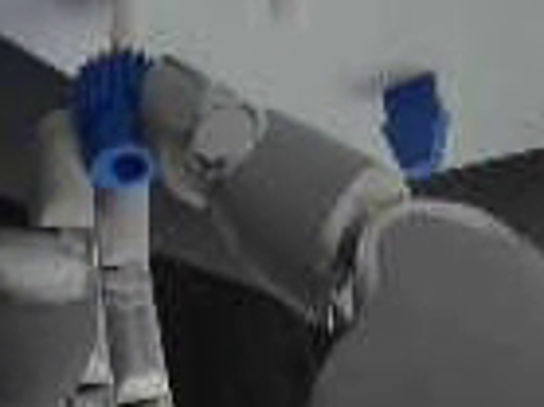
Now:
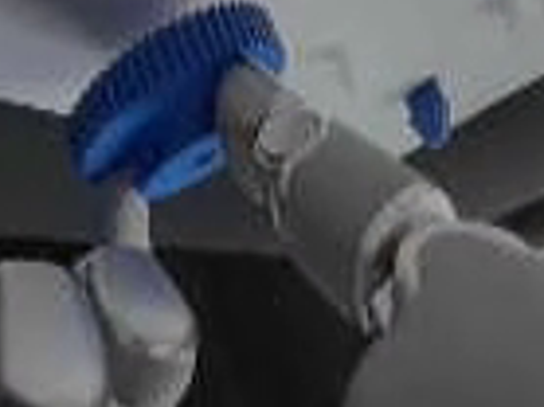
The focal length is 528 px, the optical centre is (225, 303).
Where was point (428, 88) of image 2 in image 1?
[423, 86]
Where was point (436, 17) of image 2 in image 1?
out of view
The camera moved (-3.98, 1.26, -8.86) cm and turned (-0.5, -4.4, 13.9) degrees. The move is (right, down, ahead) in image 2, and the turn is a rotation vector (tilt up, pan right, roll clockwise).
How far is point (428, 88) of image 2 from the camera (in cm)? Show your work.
Match in image 1: (423, 86)
Lens distortion: too large to triangulate
Depth: about 23.9 cm
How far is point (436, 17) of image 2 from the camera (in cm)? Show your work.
Match in image 1: out of view, so can't triangulate
Depth: about 19.2 cm
